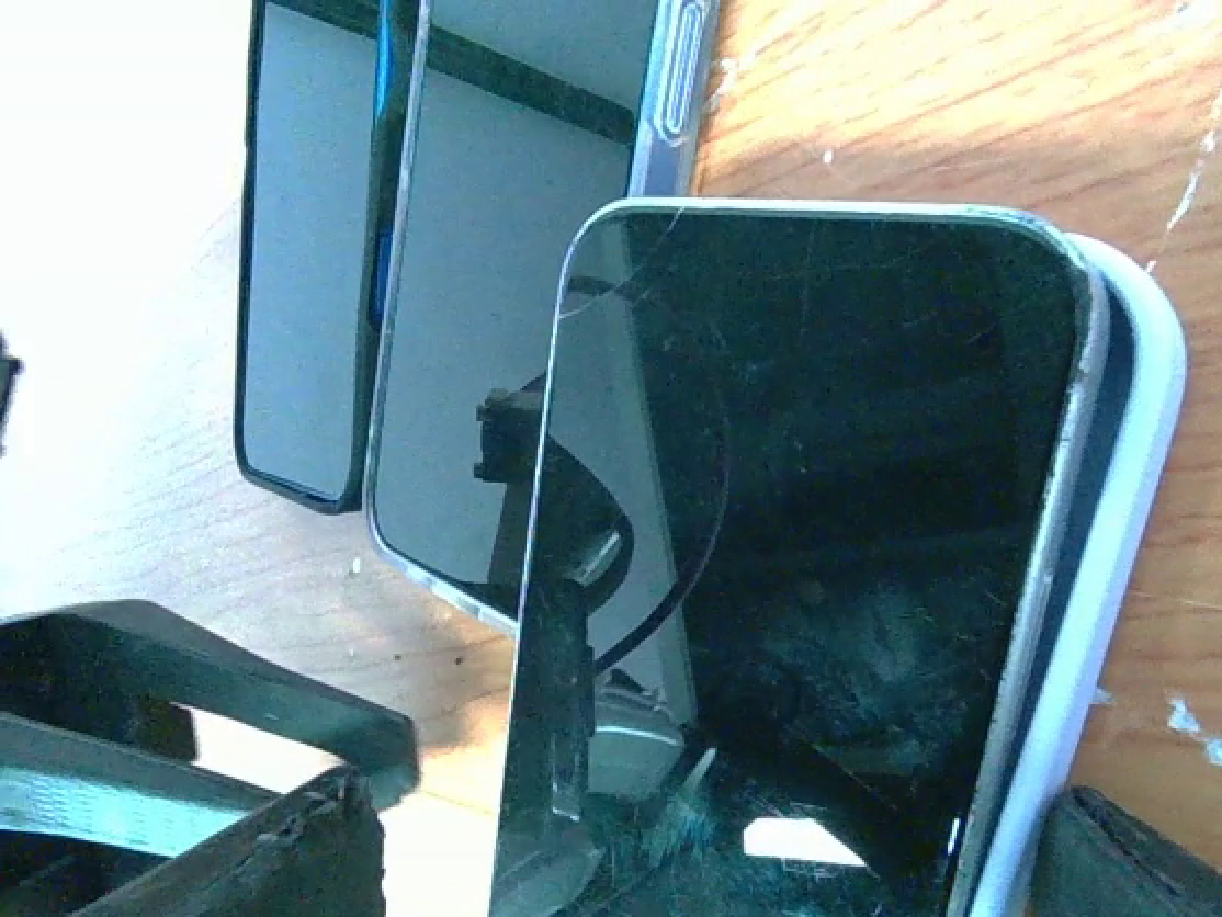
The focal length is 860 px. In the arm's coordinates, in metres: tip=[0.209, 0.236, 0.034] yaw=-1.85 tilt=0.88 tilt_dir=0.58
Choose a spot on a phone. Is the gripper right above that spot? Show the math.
Phone: pixel (817, 411)
Where the gripper would land: (725, 811)
Offset right in the picture ≈ 0.013 m
Offset up in the picture ≈ 0.044 m
Picture right, in the arm's axes = (cos(yaw), sin(yaw)) = (cos(-1.85), sin(-1.85)) = (-0.276, -0.961)
Picture up, in the arm's axes = (-sin(yaw), cos(yaw)) = (0.961, -0.276)
Move = offset right * picture right + offset up * picture up = 0.013 * (-0.276, -0.961) + 0.044 * (0.961, -0.276) = (0.039, -0.025) m
Goal = tip + move = (0.209, 0.236) + (0.039, -0.025) = (0.248, 0.211) m
Distance to move = sqrt(0.039^2 + (-0.025)^2) = 0.046 m
Lined up (within 0.02 m)? 0.046 >= 0.02, so no
